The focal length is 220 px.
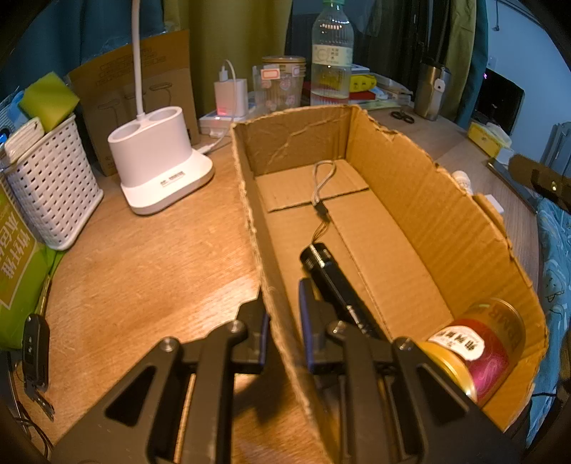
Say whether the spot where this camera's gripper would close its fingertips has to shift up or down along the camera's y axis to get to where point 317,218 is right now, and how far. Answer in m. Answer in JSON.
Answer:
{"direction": "up", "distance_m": 0.046}

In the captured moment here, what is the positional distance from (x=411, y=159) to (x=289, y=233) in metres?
0.111

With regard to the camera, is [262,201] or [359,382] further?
[262,201]

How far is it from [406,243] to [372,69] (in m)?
1.213

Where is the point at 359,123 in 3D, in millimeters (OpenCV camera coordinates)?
(74, -104, 184)

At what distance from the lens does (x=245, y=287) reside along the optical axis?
0.469 ft

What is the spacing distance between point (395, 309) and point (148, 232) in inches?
8.11

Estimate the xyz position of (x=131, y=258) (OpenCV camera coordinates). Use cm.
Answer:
(-12.7, 2.2, 15.1)

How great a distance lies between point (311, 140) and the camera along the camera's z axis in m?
0.205

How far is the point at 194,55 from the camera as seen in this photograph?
267 mm

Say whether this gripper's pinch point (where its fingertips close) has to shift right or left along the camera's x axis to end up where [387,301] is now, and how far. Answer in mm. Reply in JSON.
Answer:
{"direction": "right", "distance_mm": 70}

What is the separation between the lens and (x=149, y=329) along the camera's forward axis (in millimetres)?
116

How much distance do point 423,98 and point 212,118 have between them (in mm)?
486

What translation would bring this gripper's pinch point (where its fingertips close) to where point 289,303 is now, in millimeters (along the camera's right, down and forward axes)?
(5, 10, 1)

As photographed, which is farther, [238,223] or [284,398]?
[238,223]

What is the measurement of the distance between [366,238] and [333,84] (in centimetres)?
24.5

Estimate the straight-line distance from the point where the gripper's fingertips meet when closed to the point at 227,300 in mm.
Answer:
38

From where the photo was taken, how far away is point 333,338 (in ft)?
0.239

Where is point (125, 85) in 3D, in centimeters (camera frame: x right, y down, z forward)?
(-19.0, -17.6, 16.7)

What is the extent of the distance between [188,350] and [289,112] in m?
0.193

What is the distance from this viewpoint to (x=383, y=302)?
131mm

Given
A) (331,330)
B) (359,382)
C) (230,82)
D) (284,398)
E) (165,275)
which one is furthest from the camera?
(230,82)

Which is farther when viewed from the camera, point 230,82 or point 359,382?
point 230,82

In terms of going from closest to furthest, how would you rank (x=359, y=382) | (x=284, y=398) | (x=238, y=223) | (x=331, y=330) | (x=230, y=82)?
(x=359, y=382) < (x=331, y=330) < (x=284, y=398) < (x=238, y=223) < (x=230, y=82)

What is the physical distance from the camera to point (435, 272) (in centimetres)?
13.3

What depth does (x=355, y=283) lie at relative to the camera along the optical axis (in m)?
0.142

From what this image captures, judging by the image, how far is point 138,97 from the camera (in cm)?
16.1
